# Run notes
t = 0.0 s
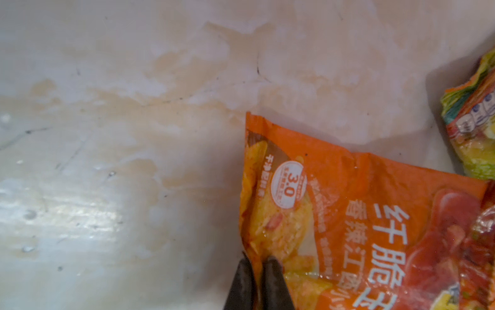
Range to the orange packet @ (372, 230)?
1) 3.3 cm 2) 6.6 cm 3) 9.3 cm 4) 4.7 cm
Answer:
3) 9.3 cm
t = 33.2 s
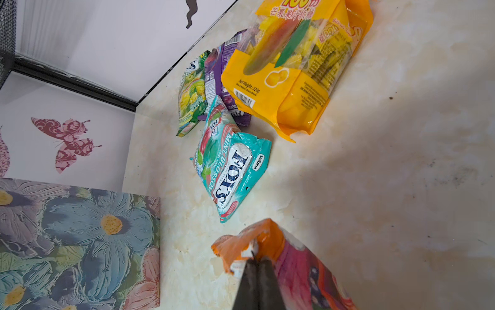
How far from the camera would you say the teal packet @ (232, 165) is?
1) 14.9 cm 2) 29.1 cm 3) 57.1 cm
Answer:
2) 29.1 cm
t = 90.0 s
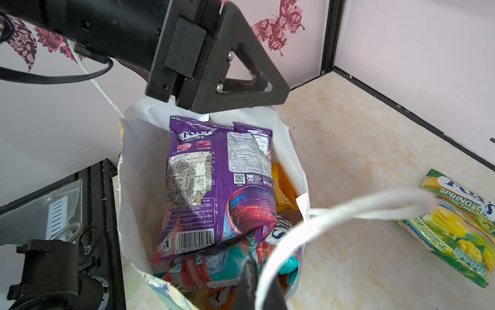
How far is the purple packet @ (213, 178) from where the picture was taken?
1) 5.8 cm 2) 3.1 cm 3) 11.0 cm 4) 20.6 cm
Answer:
4) 20.6 cm
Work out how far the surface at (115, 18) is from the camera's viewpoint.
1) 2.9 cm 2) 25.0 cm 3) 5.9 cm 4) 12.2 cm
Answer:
4) 12.2 cm
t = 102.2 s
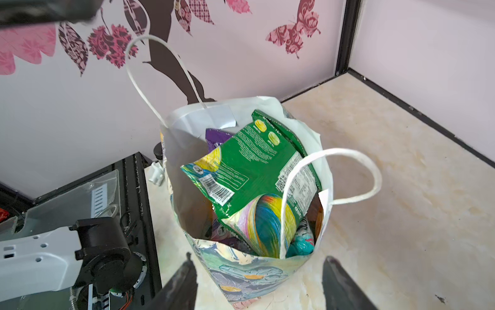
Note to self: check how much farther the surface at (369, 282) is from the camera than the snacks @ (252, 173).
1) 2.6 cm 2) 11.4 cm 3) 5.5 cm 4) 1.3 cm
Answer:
2) 11.4 cm
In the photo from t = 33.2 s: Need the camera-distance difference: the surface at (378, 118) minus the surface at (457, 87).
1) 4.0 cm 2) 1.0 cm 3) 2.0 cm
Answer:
1) 4.0 cm
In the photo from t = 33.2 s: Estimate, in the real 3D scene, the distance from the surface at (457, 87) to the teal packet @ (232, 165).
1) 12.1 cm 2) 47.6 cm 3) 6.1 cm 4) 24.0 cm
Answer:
4) 24.0 cm
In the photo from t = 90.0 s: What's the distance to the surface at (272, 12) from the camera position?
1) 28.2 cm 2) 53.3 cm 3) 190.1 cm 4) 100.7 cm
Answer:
2) 53.3 cm
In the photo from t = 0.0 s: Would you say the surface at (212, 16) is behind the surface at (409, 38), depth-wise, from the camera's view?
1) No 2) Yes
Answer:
1) No
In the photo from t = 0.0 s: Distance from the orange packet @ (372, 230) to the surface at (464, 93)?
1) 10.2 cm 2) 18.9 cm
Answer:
1) 10.2 cm
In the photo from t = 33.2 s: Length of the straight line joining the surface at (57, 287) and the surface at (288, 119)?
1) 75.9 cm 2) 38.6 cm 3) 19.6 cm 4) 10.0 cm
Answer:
2) 38.6 cm
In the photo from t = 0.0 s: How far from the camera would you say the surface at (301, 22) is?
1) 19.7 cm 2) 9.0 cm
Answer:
2) 9.0 cm
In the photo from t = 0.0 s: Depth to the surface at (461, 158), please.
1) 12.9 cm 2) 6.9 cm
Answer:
1) 12.9 cm
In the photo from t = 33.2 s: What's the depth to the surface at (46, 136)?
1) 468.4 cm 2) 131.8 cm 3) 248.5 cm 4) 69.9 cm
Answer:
4) 69.9 cm
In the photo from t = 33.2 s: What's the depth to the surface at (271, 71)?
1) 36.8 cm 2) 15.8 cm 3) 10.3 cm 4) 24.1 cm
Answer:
4) 24.1 cm
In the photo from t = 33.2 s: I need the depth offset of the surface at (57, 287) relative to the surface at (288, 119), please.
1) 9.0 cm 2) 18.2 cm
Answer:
1) 9.0 cm
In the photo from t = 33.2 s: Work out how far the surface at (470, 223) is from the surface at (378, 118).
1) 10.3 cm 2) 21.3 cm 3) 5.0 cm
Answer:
1) 10.3 cm
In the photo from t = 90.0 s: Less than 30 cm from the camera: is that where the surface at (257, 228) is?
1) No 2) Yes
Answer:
2) Yes
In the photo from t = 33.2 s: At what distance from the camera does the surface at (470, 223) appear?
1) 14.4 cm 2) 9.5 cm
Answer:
1) 14.4 cm
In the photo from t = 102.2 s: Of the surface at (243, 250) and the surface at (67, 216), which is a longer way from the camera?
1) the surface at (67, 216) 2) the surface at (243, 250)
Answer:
1) the surface at (67, 216)
